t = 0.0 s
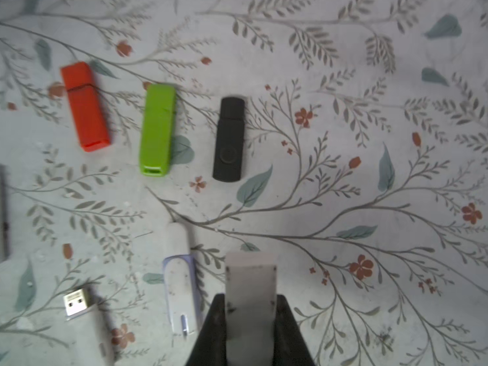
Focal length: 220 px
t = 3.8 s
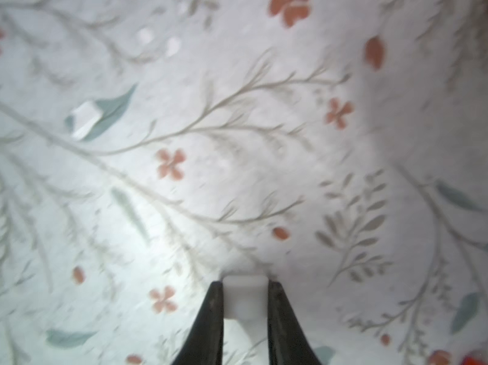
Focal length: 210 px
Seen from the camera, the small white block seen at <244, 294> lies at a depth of 0.095 m.
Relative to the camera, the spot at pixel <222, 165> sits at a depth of 0.091 m.
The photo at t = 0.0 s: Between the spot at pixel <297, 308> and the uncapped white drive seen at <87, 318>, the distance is 0.132 m.
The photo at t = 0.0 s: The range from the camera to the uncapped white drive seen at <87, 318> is 0.137 m.
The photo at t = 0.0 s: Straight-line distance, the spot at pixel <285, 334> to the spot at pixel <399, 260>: 0.127 m.
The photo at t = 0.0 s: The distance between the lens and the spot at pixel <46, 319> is 0.144 m.
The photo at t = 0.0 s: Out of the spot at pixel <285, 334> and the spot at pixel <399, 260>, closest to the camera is the spot at pixel <285, 334>.
